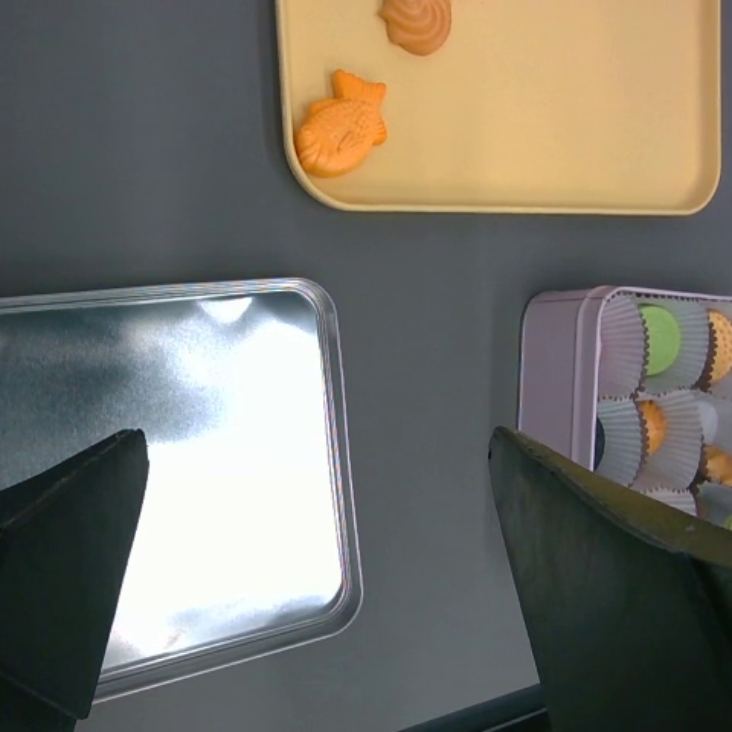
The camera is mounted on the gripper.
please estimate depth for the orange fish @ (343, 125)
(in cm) It's roughly 28.8 cm from the lens.
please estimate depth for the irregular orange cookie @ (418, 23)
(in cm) It's roughly 30.6 cm from the lens.
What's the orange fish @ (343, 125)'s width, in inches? Probably around 1.5 in.
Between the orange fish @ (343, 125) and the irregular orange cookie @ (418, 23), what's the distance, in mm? Approximately 75 mm.
